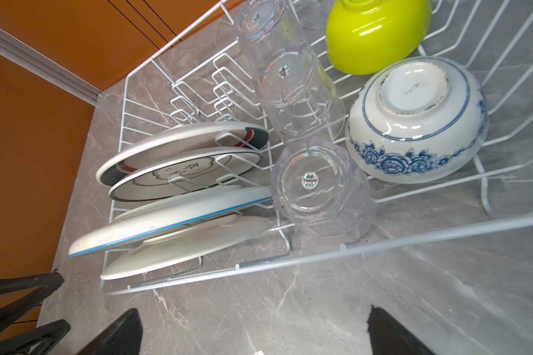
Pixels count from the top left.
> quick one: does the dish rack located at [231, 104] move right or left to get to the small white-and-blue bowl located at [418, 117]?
right
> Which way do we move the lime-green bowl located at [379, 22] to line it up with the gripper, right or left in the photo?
left
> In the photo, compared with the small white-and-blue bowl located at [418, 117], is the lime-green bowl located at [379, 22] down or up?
up
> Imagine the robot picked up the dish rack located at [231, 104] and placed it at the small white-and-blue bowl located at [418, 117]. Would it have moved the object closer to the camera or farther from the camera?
closer
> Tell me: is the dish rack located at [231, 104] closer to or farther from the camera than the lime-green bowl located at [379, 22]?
farther
